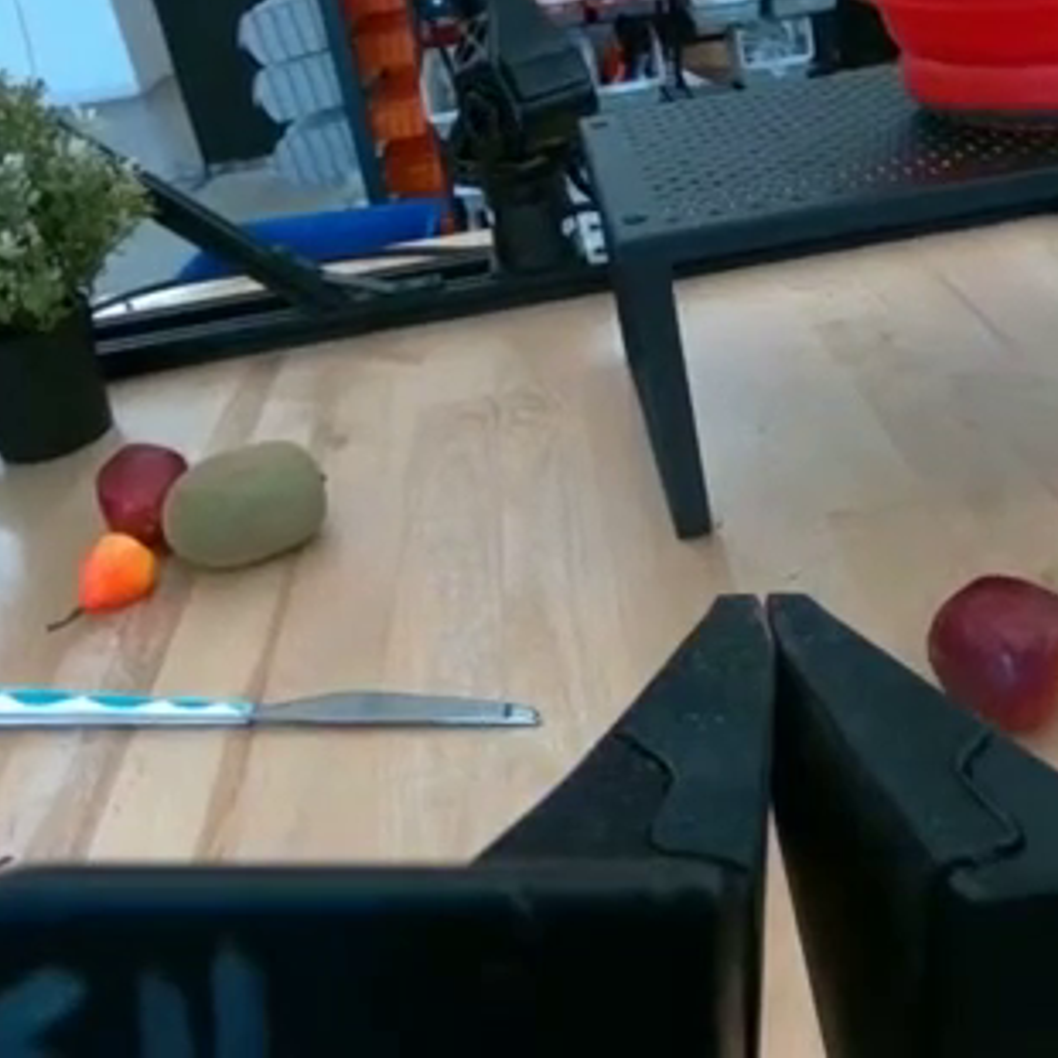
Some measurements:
Is the fruit at x=247, y=499 too big across to fit between gripper fingers set to 14 cm? Answer: No.
Without touching the camera, which way should the fruit at x=247, y=499 be moved sideways so that it's centred horizontally in the frame? Answer: Right.
